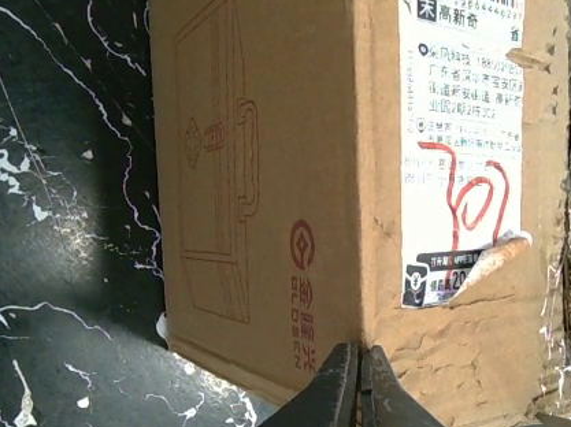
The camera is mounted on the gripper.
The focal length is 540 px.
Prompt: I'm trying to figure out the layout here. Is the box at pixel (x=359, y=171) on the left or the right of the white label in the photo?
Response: Left

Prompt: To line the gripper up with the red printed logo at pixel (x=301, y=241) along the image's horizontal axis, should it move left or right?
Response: Left

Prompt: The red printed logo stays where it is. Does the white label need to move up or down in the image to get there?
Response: Down

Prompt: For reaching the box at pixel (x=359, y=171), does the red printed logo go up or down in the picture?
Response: Up

